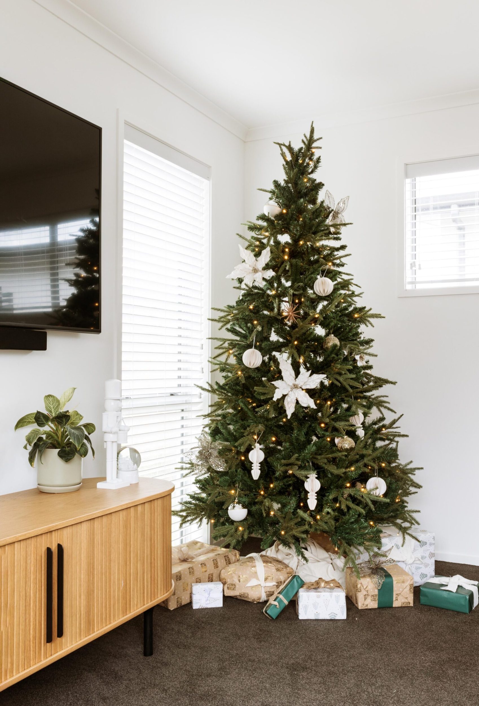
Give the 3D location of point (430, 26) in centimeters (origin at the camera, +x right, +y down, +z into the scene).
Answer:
(89, -153, 255)

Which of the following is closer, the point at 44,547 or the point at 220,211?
the point at 44,547

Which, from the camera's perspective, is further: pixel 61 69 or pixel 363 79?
pixel 363 79

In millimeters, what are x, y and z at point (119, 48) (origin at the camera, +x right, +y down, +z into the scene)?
(-591, -1495, 2668)

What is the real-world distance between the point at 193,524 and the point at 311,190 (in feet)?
6.62

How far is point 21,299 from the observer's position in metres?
2.04

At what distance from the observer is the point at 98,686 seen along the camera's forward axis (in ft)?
6.01

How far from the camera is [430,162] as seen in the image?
334cm

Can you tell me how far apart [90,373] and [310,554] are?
4.45ft

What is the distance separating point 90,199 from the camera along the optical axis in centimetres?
238

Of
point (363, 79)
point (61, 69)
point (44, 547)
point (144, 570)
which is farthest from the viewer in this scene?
point (363, 79)

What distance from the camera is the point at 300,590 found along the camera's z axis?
2402 mm

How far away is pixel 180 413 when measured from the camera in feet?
10.4

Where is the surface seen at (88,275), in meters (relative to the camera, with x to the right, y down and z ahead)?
(-0.66, -0.34, 2.35)

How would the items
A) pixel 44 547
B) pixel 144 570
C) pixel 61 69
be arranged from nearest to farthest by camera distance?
pixel 44 547 → pixel 144 570 → pixel 61 69

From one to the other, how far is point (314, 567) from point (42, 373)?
152 centimetres

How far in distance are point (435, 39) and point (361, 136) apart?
87 cm

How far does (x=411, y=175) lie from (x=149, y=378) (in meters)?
2.05

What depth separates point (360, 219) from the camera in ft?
11.5

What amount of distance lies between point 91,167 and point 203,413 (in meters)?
1.60

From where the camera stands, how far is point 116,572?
182 cm

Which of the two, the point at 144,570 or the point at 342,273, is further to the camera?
the point at 342,273

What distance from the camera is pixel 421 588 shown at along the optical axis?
257 cm
